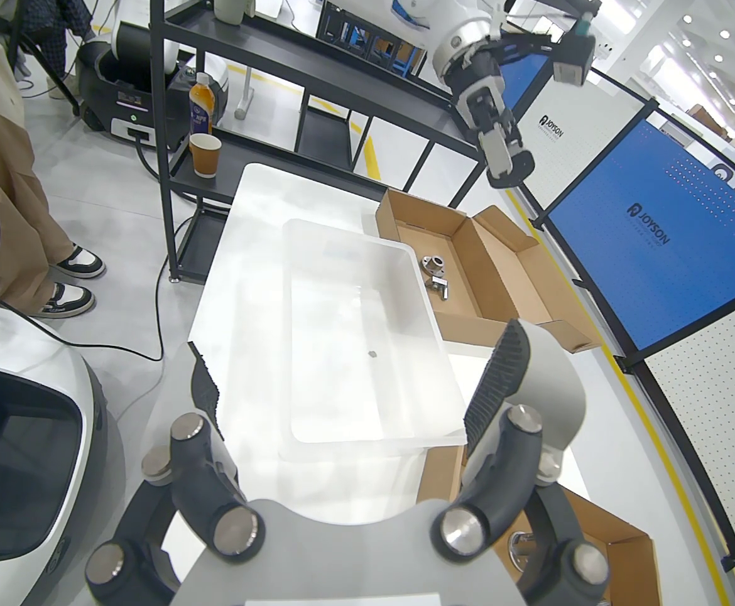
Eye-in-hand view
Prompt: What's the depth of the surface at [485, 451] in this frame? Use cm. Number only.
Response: 7.6

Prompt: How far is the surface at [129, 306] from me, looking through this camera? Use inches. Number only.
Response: 41.8

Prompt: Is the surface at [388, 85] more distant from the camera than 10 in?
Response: yes

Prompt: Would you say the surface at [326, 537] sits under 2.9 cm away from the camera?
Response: no

